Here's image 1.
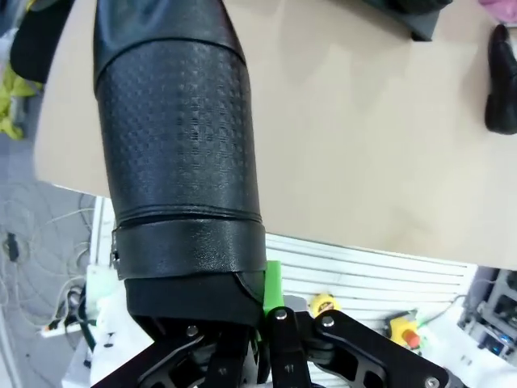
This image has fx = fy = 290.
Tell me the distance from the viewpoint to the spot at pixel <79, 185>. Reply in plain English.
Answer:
13.9 inches, roughly.
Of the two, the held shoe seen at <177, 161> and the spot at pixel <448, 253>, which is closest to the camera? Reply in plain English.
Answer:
The held shoe seen at <177, 161> is closer.
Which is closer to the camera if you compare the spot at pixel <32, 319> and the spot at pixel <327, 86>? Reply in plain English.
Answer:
Should be the spot at pixel <327, 86>.
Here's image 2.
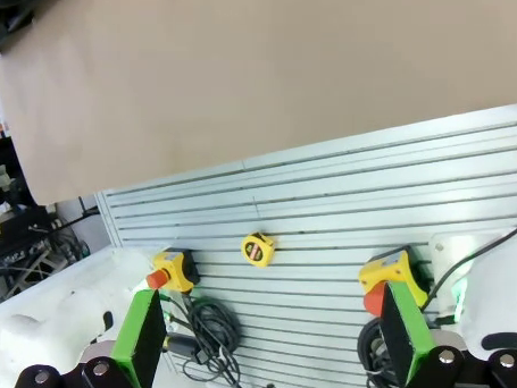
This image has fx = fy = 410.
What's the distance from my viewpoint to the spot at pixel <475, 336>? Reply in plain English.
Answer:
Roughly 14.7 inches.
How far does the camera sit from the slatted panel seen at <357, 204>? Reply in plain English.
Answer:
I'd say 23.8 inches.
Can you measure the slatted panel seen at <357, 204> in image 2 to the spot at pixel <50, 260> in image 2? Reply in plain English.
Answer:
That's roughly 128.9 inches.
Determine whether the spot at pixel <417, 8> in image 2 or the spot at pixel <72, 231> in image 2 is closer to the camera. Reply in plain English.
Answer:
the spot at pixel <417, 8> in image 2
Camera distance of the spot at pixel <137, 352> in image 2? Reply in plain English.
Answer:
Roughly 4.1 inches from the viewpoint.
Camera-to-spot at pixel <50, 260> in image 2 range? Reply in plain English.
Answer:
Roughly 125.9 inches.
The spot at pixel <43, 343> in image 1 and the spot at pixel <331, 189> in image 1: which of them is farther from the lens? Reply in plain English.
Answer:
That's the spot at pixel <43, 343> in image 1.
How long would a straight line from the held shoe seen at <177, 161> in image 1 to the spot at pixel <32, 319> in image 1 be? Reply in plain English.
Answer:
I get 71.2 inches.
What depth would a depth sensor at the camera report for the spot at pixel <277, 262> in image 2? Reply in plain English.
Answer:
29.1 inches, roughly.
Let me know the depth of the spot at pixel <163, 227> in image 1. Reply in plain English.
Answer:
3.9 inches or so.
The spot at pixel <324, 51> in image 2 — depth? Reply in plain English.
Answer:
It's roughly 15.8 inches from the lens.
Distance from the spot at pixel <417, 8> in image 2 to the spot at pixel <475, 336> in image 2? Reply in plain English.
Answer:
Around 13.1 inches, point to point.
